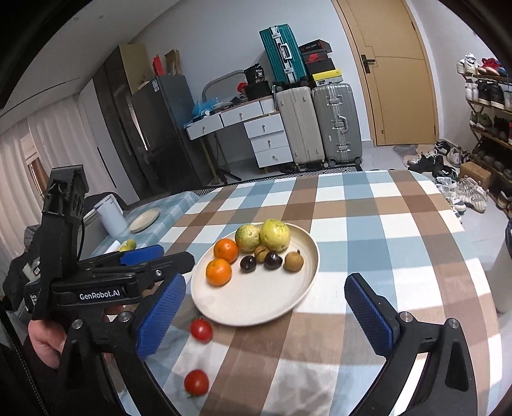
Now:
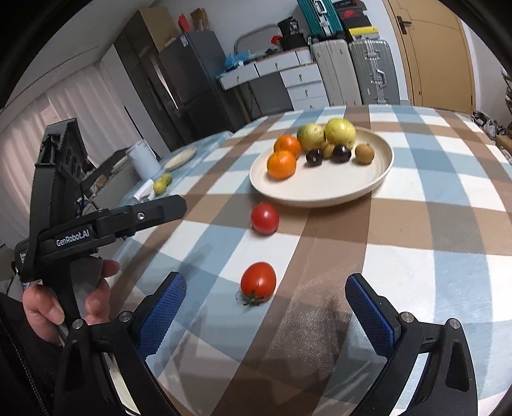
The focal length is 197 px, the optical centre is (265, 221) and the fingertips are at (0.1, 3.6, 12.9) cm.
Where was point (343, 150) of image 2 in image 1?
[274, 258]
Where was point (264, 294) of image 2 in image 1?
[200, 392]
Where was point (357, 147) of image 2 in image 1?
[287, 255]
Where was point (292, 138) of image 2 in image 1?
[229, 242]
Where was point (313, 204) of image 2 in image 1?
[238, 324]
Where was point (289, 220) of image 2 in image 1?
[221, 331]
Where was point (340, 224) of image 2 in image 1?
[262, 337]
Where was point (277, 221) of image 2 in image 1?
[211, 333]
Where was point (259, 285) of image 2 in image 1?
[197, 385]
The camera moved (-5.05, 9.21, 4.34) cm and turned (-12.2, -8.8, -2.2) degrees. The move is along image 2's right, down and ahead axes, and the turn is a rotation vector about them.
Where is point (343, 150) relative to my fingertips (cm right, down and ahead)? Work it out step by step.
Match in image 1: (274, 258)
Lens distortion: too large to triangulate
Estimated depth ~ 24.3 cm
Right of the camera ~ 10.8 cm
Down from the camera ~ -9.8 cm
Offset = (right, down, depth) - fingertips = (10.8, -9.8, 24.3) - (0.1, 3.6, 12.9) = (10.7, -13.4, 11.4) cm
Between the fingers? no
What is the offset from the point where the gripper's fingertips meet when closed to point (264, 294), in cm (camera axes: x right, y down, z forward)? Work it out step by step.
Match in image 1: (200, 392)
Lens distortion: too large to triangulate
Estimated depth ~ 14.7 cm
Right of the camera ~ -0.1 cm
Down from the camera ~ 5.7 cm
Offset = (right, down, depth) - fingertips = (-0.1, 5.7, 14.7) - (0.1, 3.6, 12.9) = (-0.2, 2.1, 1.8) cm
Between the fingers? no
